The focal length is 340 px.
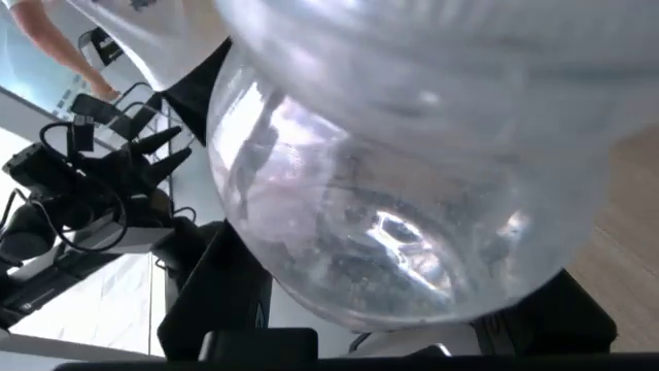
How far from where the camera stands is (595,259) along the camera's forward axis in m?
0.325

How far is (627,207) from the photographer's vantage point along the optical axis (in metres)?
0.332

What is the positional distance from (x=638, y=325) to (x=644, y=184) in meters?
0.139

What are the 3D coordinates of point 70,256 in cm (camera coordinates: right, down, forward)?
(-39.3, 10.9, 51.0)

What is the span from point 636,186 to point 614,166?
0.030 m

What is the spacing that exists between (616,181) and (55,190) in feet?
2.239

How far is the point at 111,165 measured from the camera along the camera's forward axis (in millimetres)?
502

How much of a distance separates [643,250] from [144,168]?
2.068ft

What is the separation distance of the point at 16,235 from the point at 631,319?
713mm

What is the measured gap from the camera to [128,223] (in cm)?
51.0

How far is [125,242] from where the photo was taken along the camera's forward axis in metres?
0.517

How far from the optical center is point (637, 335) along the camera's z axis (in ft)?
0.924

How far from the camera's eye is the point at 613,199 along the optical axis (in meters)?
0.342

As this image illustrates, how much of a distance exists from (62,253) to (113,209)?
0.105 metres

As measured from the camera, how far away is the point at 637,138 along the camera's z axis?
0.360m

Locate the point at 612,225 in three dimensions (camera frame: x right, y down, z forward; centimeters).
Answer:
(28.1, 4.1, 33.1)

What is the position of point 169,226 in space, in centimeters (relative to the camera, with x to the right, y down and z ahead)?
(-26.6, 7.0, 56.2)

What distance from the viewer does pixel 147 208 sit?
536 mm
